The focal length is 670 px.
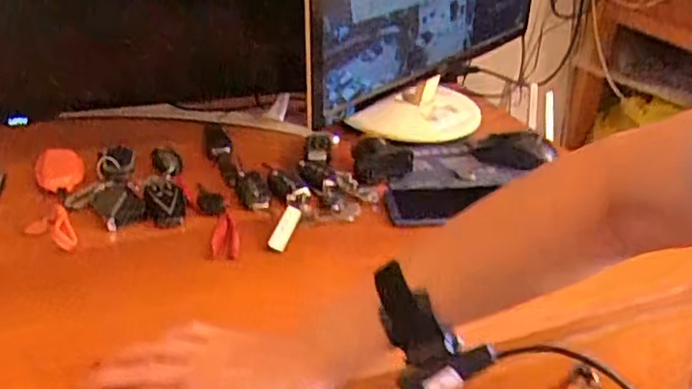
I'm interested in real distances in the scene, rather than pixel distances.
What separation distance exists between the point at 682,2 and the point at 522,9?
23.8cm

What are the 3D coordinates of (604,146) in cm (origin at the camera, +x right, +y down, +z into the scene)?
(16.5, -3.0, 42.9)

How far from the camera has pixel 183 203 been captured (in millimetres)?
719

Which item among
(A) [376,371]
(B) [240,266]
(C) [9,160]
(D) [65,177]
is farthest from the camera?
(C) [9,160]

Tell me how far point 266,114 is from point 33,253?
38.4 centimetres

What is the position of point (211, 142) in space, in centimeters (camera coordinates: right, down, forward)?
(-17.0, -6.5, 85.2)

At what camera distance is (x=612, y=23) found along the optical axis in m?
1.158

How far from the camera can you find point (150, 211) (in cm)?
70.4

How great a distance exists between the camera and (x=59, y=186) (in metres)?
0.753

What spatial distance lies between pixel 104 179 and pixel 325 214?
258 millimetres

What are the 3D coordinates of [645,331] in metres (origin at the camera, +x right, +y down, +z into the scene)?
(0.294, 0.135, 0.660)

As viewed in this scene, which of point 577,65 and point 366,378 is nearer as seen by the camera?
point 366,378

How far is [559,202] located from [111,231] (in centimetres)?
45.5

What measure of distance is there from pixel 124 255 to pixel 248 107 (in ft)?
1.134

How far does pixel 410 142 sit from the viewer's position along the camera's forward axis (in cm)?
87.8

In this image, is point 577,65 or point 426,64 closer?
point 426,64

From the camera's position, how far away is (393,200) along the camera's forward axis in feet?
2.490

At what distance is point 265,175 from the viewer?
773 mm

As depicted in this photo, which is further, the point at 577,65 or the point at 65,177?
the point at 577,65

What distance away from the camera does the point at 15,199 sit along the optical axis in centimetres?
73.5

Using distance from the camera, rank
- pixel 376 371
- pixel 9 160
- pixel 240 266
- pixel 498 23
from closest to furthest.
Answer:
pixel 376 371
pixel 240 266
pixel 9 160
pixel 498 23

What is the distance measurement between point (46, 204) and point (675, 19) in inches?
37.33

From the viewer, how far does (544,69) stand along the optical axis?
113.7 cm
